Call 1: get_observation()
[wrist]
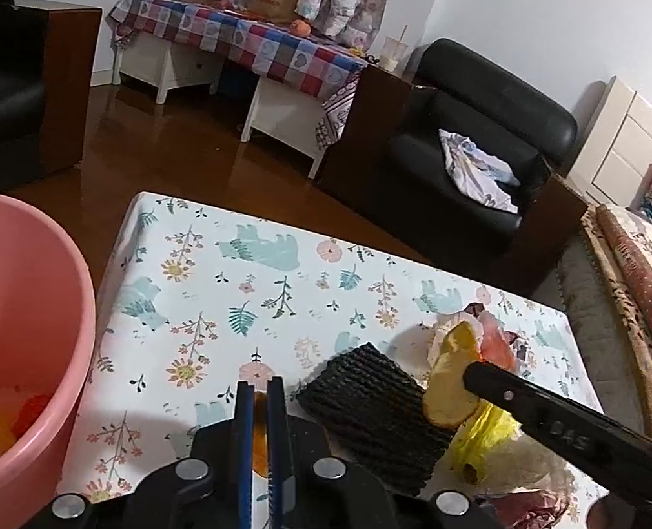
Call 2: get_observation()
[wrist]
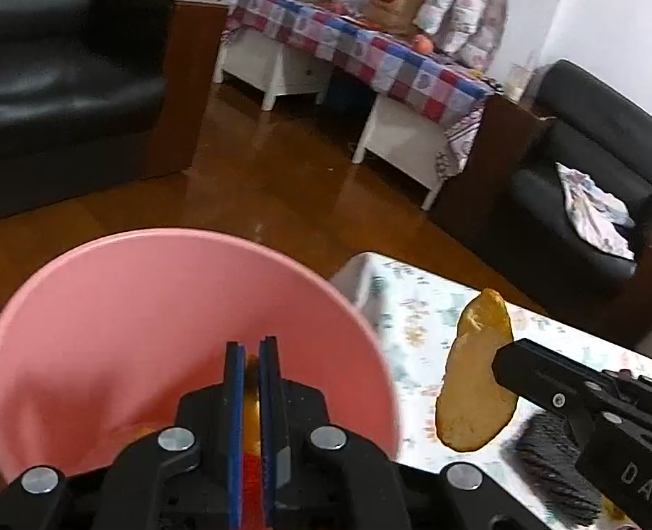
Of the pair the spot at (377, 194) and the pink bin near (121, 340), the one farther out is the spot at (377, 194).
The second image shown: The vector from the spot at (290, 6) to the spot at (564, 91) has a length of 124.1 cm.
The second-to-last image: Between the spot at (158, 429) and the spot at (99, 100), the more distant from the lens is the spot at (99, 100).
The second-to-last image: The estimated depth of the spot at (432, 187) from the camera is 130.4 cm.
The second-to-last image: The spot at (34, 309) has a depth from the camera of 22.6 cm.
